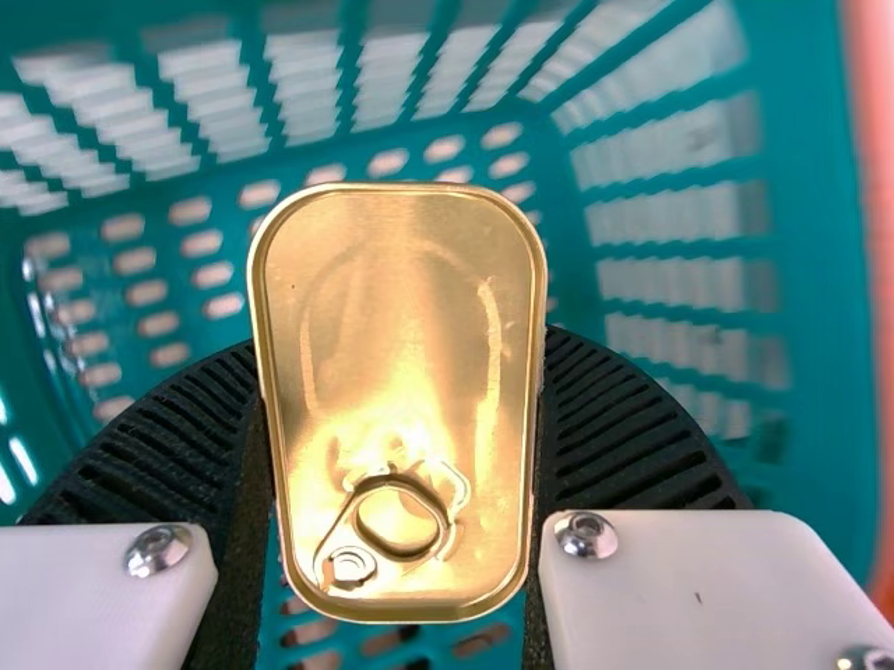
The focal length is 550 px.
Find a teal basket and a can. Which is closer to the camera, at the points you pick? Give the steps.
Teal basket: at (668, 138), depth ≈ 25.3 cm
Can: at (398, 293), depth ≈ 10.5 cm
Comparison: 10.5 < 25.3
Closer: can
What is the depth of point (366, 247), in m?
0.102
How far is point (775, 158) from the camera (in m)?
0.210
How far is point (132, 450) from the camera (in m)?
0.088
